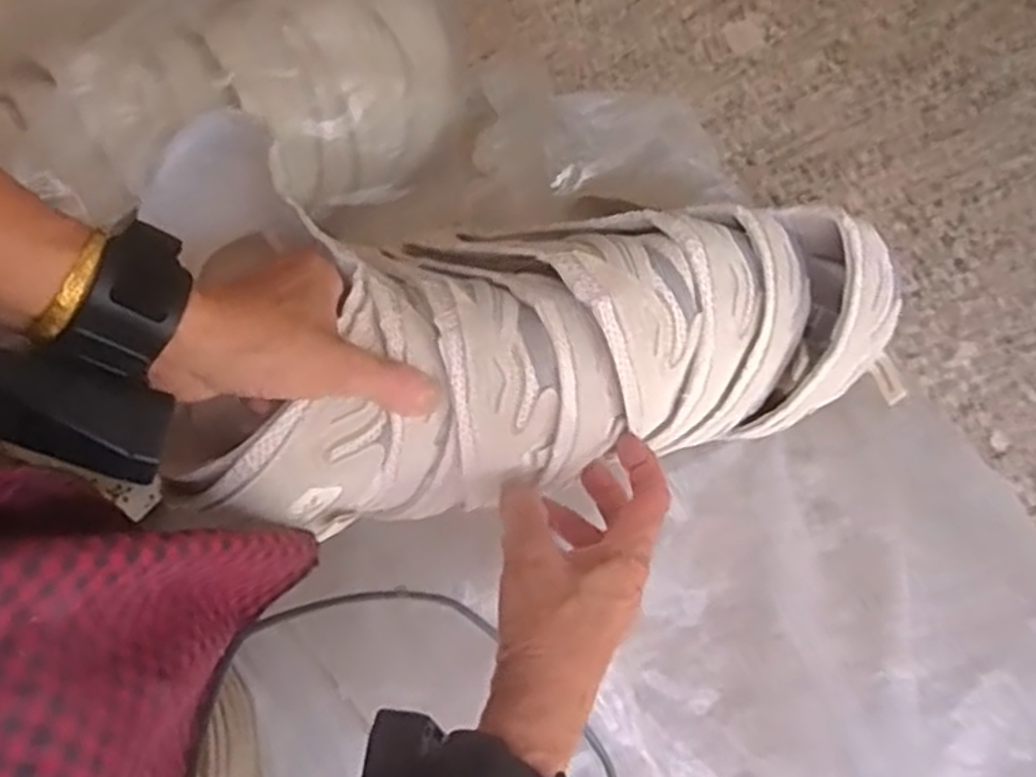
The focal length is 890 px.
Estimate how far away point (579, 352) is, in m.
0.417
